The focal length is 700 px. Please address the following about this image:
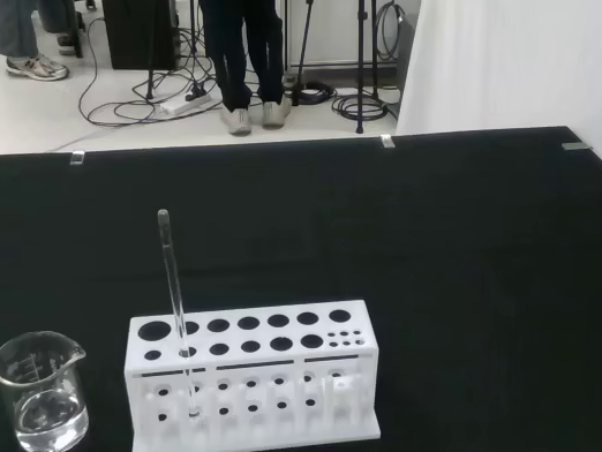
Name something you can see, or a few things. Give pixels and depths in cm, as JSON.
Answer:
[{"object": "rack", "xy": [249, 385], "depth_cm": 65.9}, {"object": "rod", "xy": [175, 294], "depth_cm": 59.2}]

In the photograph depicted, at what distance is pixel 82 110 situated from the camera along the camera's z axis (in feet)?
9.854

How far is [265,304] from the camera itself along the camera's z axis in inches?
32.74

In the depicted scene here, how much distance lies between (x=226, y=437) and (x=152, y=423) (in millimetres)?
70

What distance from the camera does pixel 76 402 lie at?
0.663 m

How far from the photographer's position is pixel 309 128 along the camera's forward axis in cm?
295.6

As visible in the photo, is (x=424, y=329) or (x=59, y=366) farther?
(x=424, y=329)

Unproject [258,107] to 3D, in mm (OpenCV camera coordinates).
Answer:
(-181, -510, 3054)

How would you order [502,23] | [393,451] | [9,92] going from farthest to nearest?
[9,92] → [502,23] → [393,451]

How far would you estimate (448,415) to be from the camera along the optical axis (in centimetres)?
69.3

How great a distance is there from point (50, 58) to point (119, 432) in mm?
3116

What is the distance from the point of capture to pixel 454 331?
79.6 cm

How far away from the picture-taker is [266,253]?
917 millimetres

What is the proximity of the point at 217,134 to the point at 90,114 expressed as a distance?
551mm

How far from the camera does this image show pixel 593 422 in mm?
687

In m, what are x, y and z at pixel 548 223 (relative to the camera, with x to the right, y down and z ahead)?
(0.347, -0.004, 0.985)

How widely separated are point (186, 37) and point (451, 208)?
2729 millimetres

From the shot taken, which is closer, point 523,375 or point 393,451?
point 393,451
